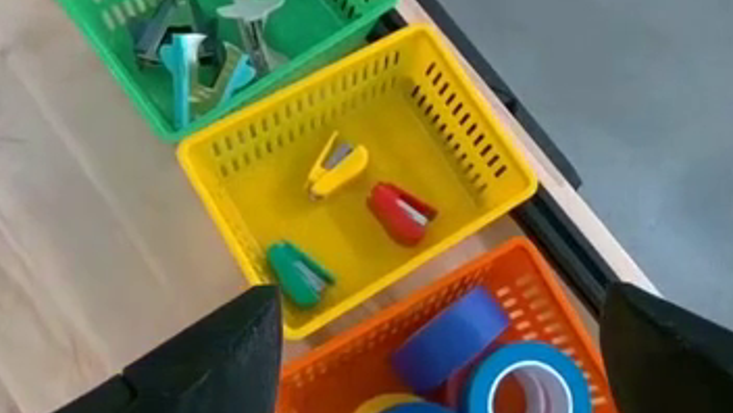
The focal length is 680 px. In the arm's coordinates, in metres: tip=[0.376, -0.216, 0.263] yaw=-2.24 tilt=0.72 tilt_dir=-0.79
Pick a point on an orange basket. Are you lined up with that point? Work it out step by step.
Orange basket: at (340, 374)
Where the gripper would land, going straight down: (358, 403)
Gap right in the picture ≈ -0.010 m
Gap up in the picture ≈ 0.014 m
Picture right, in the arm's axes = (cos(yaw), sin(yaw)) = (cos(-2.24), sin(-2.24)) = (-0.620, -0.784)
Picture up, in the arm's axes = (-sin(yaw), cos(yaw)) = (0.784, -0.620)
Move = gap right × picture right + gap up × picture up = -0.010 × (-0.620, -0.784) + 0.014 × (0.784, -0.620) = (0.017, -0.001) m
Target = tip + move = (0.376, -0.216) + (0.017, -0.001) = (0.393, -0.217) m
Length of the move = √(0.017² + (-0.001)²) = 0.017 m
Lined up (within 0.02 m)? 0.017 < 0.02, so yes
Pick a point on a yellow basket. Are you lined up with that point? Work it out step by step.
Yellow basket: at (396, 96)
Where the gripper would land, going straight down: (358, 403)
Gap right in the picture ≈ 0.020 m
Gap up in the picture ≈ 0.179 m
Picture right, in the arm's axes = (cos(yaw), sin(yaw)) = (cos(-2.24), sin(-2.24)) = (-0.620, -0.784)
Picture up, in the arm's axes = (-sin(yaw), cos(yaw)) = (0.784, -0.620)
Move = gap right × picture right + gap up × picture up = 0.020 × (-0.620, -0.784) + 0.179 × (0.784, -0.620) = (0.128, -0.127) m
Target = tip + move = (0.376, -0.216) + (0.128, -0.127) = (0.504, -0.343) m
Length of the move = √(0.128² + (-0.127)²) = 0.180 m
Lined up (within 0.02 m)? 0.180 ≥ 0.02, so no
